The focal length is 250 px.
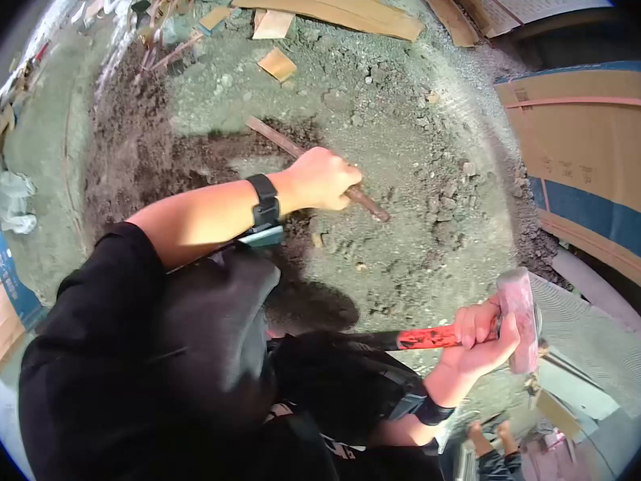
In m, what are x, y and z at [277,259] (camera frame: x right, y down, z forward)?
(-0.098, 0.043, 0.552)

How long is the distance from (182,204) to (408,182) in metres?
0.435

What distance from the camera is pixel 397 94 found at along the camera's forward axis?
1.342 ft

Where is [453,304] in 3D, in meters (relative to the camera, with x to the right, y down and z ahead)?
(0.388, 0.185, 0.624)

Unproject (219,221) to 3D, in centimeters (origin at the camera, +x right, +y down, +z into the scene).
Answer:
(-10.7, -2.0, 24.7)

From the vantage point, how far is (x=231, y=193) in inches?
9.77

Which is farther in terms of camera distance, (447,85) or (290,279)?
(290,279)

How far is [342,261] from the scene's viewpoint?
0.561 meters

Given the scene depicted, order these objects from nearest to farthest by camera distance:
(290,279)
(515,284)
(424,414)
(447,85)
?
(515,284), (424,414), (447,85), (290,279)

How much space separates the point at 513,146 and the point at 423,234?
336 millimetres

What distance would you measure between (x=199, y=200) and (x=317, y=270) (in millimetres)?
381

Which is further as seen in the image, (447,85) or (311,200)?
(447,85)

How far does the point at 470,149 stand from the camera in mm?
454

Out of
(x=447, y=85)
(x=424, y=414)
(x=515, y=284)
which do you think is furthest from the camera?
(x=447, y=85)

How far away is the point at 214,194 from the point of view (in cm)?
23.2

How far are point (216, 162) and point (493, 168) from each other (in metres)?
0.626

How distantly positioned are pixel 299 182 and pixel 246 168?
228mm

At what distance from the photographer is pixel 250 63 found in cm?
39.8

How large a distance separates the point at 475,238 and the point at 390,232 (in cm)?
23.5

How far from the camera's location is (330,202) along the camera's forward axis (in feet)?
1.032

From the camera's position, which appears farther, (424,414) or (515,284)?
(424,414)

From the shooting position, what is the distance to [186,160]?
1.444 feet

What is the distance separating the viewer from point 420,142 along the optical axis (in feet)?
1.488
